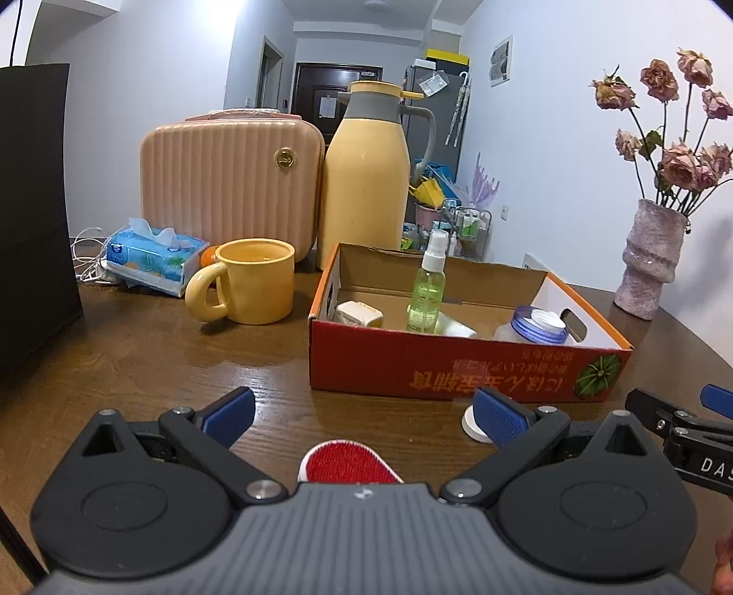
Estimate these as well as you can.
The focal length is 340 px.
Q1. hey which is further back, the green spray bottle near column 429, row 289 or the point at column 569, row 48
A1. point at column 569, row 48

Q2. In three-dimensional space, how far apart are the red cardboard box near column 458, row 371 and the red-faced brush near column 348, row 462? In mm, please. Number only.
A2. 131

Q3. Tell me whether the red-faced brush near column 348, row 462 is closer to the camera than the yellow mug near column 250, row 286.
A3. yes

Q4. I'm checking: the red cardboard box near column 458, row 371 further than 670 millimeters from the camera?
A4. no

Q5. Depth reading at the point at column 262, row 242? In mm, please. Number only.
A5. 428

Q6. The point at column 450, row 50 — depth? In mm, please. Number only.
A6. 2833

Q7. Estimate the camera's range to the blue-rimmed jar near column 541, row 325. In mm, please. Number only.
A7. 324

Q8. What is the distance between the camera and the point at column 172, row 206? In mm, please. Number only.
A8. 472

